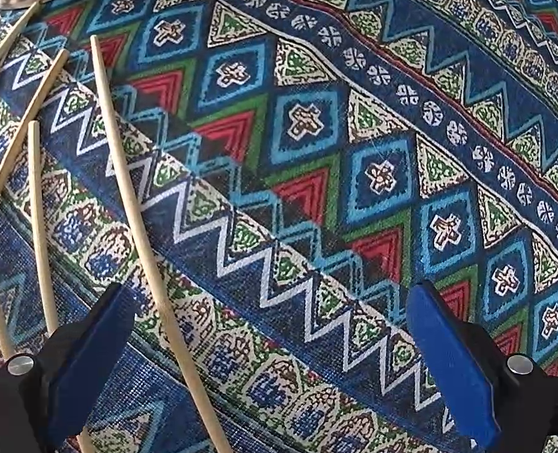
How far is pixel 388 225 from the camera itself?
14.3cm

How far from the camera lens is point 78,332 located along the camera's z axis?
83mm

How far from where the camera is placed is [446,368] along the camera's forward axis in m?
0.087

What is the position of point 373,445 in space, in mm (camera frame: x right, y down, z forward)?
(36, 84, 125)

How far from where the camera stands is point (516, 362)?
74 mm

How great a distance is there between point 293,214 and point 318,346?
49 millimetres

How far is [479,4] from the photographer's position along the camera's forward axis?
0.173 m

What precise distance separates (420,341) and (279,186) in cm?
7.5

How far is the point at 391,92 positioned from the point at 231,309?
0.113 m

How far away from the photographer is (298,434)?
0.124 m

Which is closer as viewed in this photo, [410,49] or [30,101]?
[30,101]

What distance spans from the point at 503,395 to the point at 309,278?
81 mm

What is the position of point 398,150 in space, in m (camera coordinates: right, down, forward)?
(0.049, -0.031, 0.150)

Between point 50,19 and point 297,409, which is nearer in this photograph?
point 297,409

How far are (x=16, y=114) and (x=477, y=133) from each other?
0.212 metres

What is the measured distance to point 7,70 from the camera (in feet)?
0.454

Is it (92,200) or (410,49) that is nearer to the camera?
(92,200)

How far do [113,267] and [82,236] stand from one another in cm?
1.7

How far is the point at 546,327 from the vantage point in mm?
141

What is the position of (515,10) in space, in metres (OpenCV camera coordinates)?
(0.155, -0.133, 0.181)

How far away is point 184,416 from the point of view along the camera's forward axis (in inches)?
4.78
